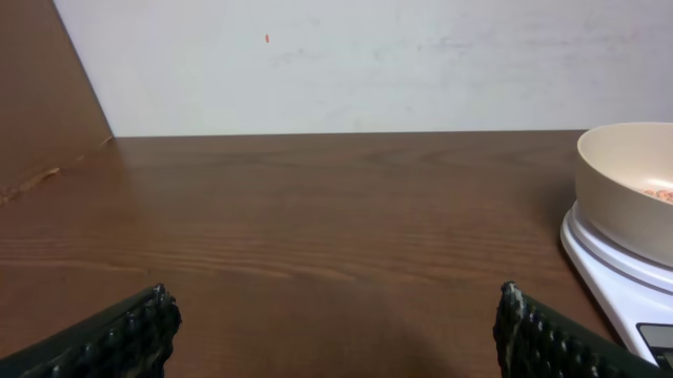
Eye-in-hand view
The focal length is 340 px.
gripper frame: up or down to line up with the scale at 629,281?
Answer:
down
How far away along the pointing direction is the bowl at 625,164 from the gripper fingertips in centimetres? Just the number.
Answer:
24.5
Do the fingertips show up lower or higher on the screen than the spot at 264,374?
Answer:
higher
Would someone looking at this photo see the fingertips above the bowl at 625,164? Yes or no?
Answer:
no
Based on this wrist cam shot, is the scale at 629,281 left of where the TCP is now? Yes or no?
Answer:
no
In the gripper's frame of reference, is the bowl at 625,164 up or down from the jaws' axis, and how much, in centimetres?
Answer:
down by 5.4
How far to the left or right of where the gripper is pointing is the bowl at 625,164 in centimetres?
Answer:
right by 28.7
